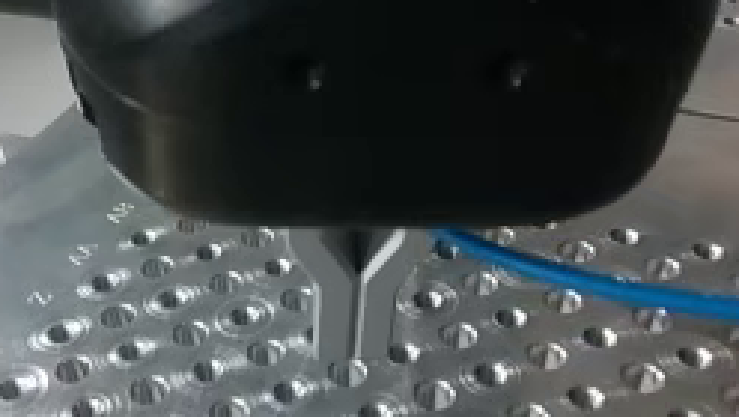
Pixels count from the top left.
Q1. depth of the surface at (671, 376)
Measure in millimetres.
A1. 202

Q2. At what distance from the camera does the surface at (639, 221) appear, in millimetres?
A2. 248

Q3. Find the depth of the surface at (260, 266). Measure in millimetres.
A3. 233

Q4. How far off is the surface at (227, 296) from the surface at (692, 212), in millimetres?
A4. 125

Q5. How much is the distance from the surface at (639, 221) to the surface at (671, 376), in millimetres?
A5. 57

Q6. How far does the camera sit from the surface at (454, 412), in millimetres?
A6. 193

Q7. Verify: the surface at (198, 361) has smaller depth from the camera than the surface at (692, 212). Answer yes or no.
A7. yes

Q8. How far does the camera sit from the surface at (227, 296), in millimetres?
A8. 224

